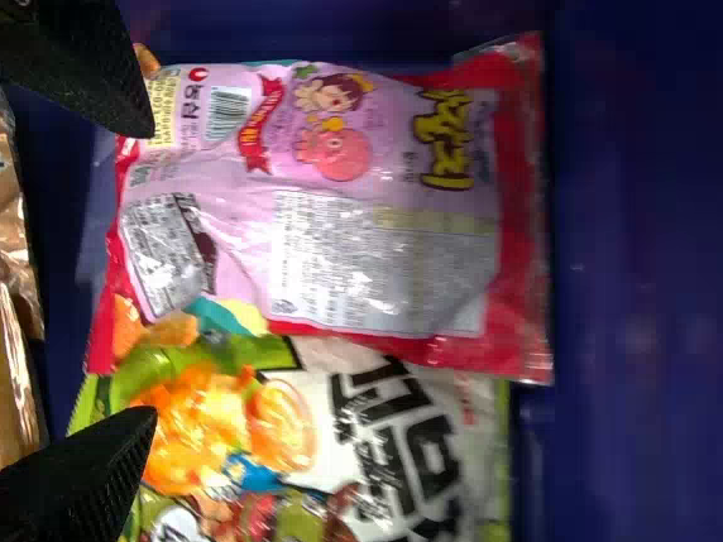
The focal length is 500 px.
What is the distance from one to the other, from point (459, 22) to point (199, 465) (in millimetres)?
262

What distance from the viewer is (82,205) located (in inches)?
12.01

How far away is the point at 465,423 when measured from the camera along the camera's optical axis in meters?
0.253

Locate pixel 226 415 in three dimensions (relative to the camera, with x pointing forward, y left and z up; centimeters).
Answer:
(24.0, 6.5, -7.0)

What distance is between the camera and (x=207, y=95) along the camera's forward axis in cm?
25.1

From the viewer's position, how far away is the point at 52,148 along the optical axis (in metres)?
0.305

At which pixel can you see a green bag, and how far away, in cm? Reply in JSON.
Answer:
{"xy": [429, 475], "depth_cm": 24.5}

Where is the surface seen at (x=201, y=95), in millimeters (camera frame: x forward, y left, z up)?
(251, 81, 89)

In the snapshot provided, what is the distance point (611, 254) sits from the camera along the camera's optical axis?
0.207 m

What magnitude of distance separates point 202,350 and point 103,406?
0.061 meters

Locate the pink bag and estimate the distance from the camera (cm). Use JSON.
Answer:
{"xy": [353, 185], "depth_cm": 23.2}

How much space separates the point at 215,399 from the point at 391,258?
0.358ft

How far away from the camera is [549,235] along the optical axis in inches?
10.07

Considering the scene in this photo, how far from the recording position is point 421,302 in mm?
235

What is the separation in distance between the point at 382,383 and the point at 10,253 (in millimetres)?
220

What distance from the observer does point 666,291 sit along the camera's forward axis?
0.175 meters
